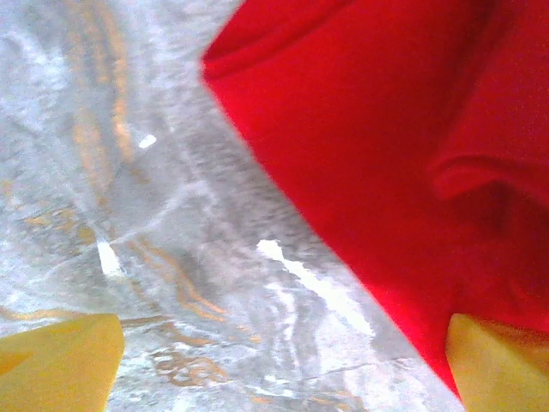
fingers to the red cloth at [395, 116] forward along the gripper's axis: 0.008 m
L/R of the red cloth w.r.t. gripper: right
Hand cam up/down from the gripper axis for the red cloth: up
